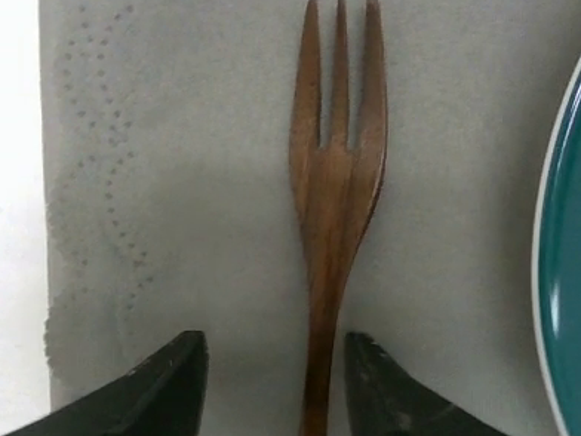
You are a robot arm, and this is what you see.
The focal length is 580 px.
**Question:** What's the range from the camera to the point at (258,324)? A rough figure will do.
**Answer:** 15 centimetres

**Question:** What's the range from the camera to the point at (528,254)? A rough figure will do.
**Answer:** 13 centimetres

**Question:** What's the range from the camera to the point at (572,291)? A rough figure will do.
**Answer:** 11 centimetres

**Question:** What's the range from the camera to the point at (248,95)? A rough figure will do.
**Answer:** 15 centimetres

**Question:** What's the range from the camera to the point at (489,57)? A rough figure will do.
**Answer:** 13 centimetres

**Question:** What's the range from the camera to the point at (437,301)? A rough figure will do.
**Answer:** 14 centimetres

